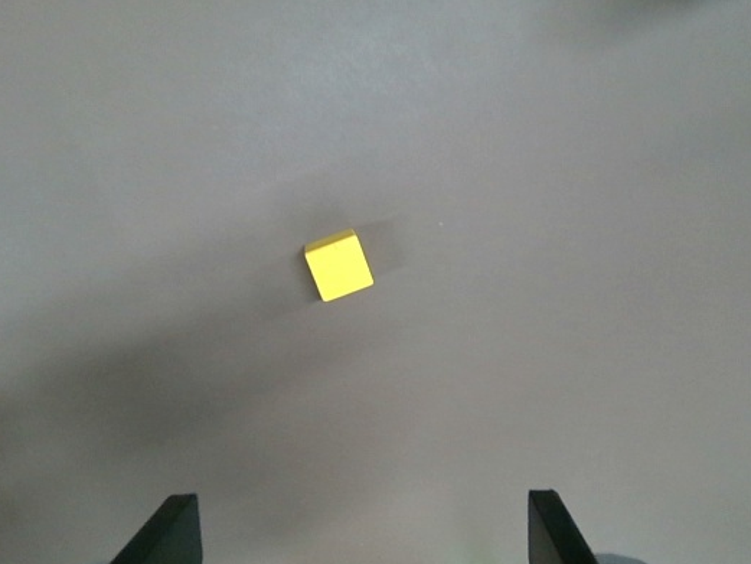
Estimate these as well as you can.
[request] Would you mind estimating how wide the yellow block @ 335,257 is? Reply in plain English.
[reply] I'd estimate 1.9 inches.
